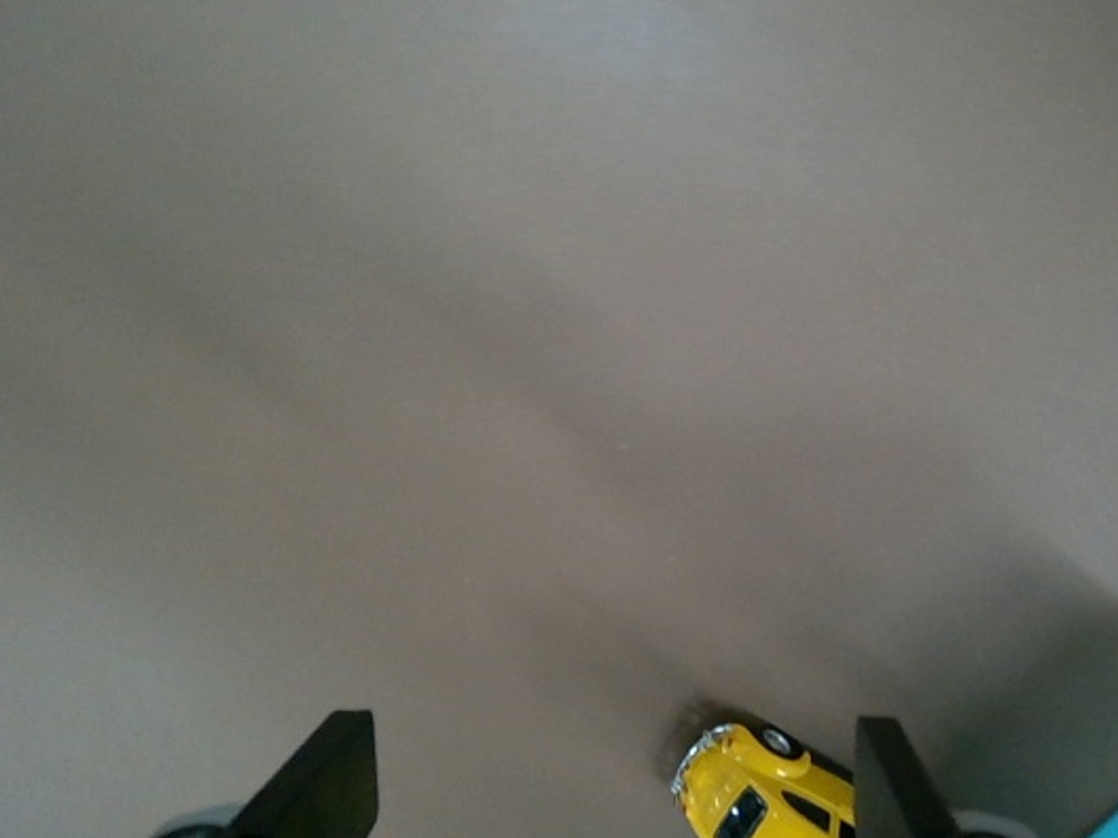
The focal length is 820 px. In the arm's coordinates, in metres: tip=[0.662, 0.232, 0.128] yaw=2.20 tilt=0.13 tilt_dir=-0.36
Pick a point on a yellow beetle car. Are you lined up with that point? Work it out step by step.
Yellow beetle car: pixel (773, 830)
Going straight down, the gripper lands at: (678, 548)
Error right in the picture ≈ 0.033 m
Error up in the picture ≈ -0.086 m
Picture right, in the arm's axes = (cos(yaw), sin(yaw)) = (cos(2.20), sin(2.20)) = (-0.589, 0.808)
Picture up, in the arm's axes = (-sin(yaw), cos(yaw)) = (-0.808, -0.589)
Move = error right * picture right + error up * picture up = 0.033 * (-0.589, 0.808) + (-0.086) * (-0.808, -0.589) = (0.050, 0.077) m
New position = tip + move = (0.662, 0.232) + (0.050, 0.077) = (0.712, 0.309) m
Length of the move = sqrt(0.050^2 + 0.077^2) = 0.092 m
Lined up (within 0.02 m)? 0.092 >= 0.02, so no
